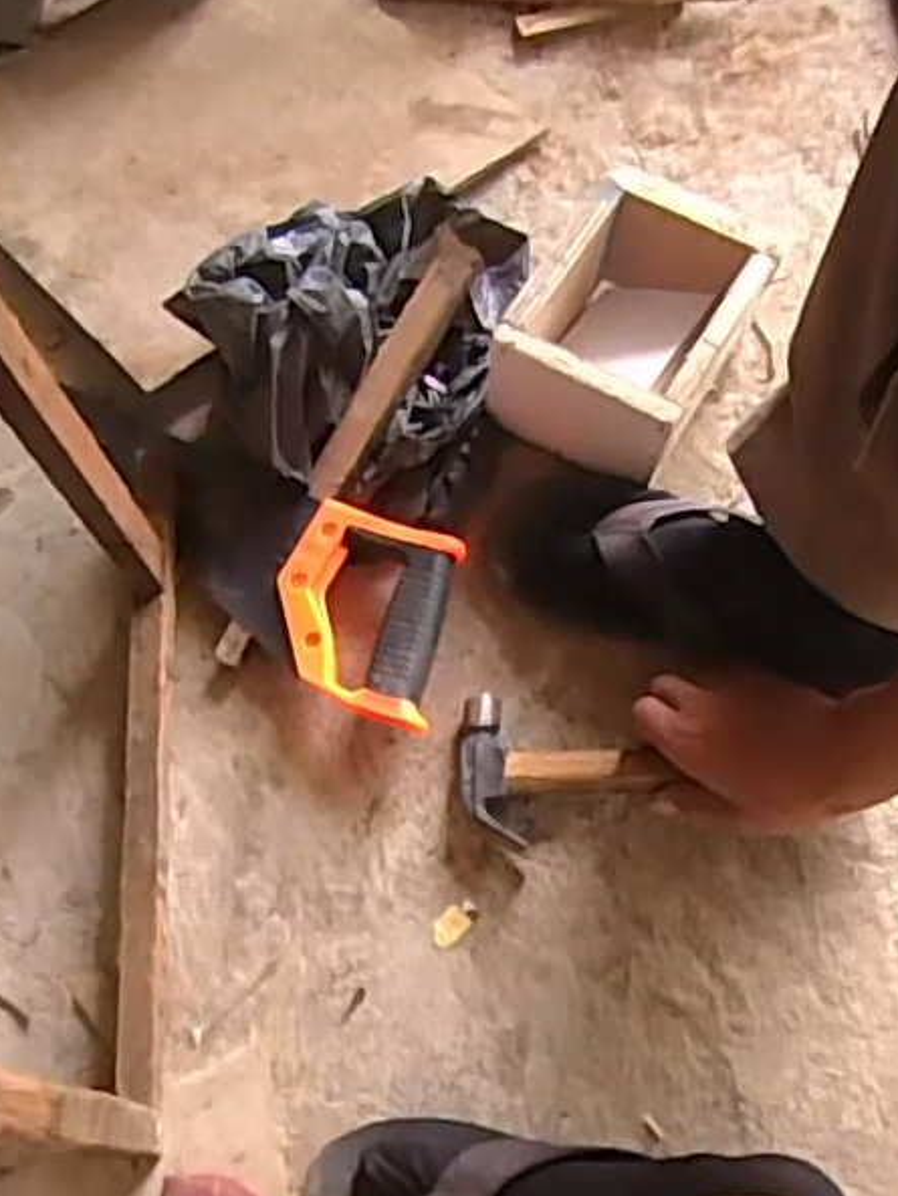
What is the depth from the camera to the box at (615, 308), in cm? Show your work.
Edges: (700, 197), (545, 453)
True size parallel to the image plane ≈ 19.5 cm
Size in pixels = √((700 - 545)² + (453 - 197)²) = 299 px
Focal length ≈ 1190 px
Depth = focal length × true size / size in pixels = 1190 × 19.5 / 299 = 77.6 cm
